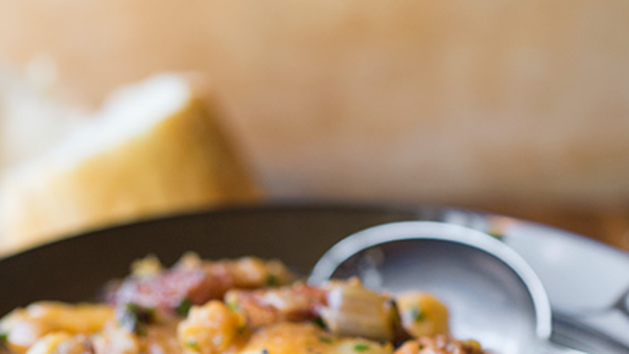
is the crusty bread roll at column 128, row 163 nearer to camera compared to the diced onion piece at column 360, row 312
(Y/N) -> N
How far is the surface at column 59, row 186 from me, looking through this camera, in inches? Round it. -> Approx. 20 in
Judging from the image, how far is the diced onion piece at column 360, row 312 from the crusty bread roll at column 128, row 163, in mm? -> Approx. 174 mm
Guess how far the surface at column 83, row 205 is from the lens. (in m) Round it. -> Approx. 0.52 m
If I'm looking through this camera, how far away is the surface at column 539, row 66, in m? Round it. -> Approx. 0.63 m
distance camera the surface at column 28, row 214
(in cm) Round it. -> Approx. 52 cm
